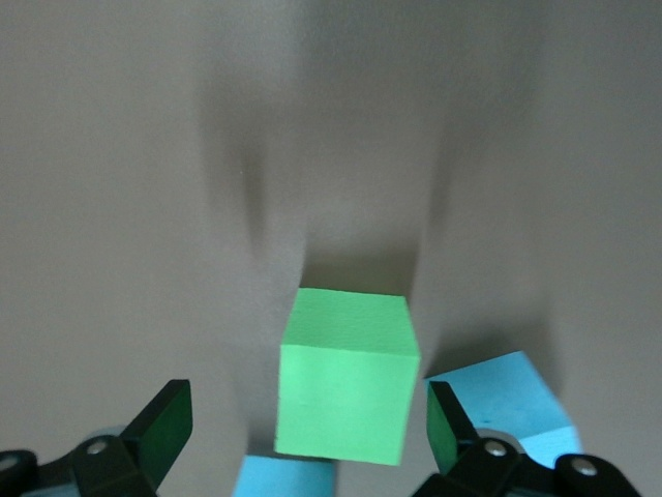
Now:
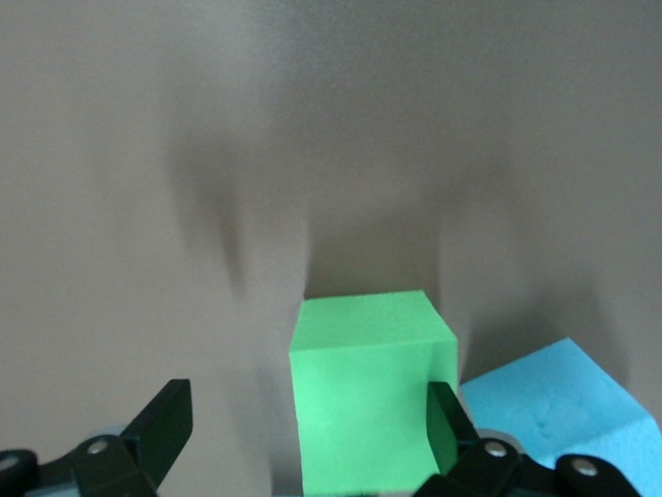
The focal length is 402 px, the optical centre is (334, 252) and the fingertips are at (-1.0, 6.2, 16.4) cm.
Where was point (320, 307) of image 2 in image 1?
[313, 298]
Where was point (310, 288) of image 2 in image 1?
[307, 278]
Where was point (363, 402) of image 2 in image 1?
[336, 393]
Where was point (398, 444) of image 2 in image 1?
[358, 427]
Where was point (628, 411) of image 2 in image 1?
[556, 418]
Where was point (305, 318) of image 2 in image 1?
[299, 309]
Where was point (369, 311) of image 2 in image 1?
[354, 312]
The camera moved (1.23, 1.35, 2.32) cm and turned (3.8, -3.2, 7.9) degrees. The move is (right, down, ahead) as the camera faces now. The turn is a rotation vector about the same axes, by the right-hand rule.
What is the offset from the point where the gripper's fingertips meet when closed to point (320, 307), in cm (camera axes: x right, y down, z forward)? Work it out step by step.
Same point in image 1: (313, 298)
Lens distortion: small
With the camera's turn undone = (313, 298) rotated by (-3.8, 3.2, -7.9) degrees = (344, 326)
Disparity in x = 344 − 320 = 24 px
Pixels from centre = 344 − 334 = 10 px
Depth = (focal length × move right − pixels from centre × move ahead) ÷ disparity = (402 × 1.23 − 10 × 2.32) ÷ 24 = (494.46 − 23.2) ÷ 24 = 471.26 ÷ 24 = 19.6 cm
Right of the camera = (x − centre x) × depth ÷ focal length = (320 − 334) × 19.6 ÷ 402 = -0.7 cm
Down from the camera = (y − centre y) × depth ÷ focal length = (307 − 252) × 19.6 ÷ 402 = 2.7 cm
Offset = (right, down, depth) − fingertips = (-0.7, 2.7, 19.6) − (-1.0, 6.2, 16.4) = (0.3, -3.5, 3.2) cm
Is that point where the fingertips would close? no
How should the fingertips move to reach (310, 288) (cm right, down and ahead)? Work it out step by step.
Same point in image 1: (307, 278)
Lens distortion: small
With the camera's turn undone = (307, 278) rotated by (-3.8, 3.2, -7.9) degrees = (335, 307)
Disparity in x = 335 − 310 = 25 px
Pixels from centre = 335 − 334 = 1 px
Depth = (focal length × move right − pixels from centre × move ahead) ÷ disparity = (402 × 1.23 − 1 × 2.32) ÷ 25 = (494.46 − 2.32) ÷ 25 = 492.14 ÷ 25 = 19.7 cm
Right of the camera = (x − centre x) × depth ÷ focal length = (310 − 334) × 19.7 ÷ 402 = -1.2 cm
Down from the camera = (y − centre y) × depth ÷ focal length = (288 − 252) × 19.7 ÷ 402 = 1.8 cm
Offset = (right, down, depth) − fingertips = (-1.2, 1.8, 19.7) − (-1.0, 6.2, 16.4) = (-0.2, -4.4, 3.3) cm
Is that point where the fingertips would close? no
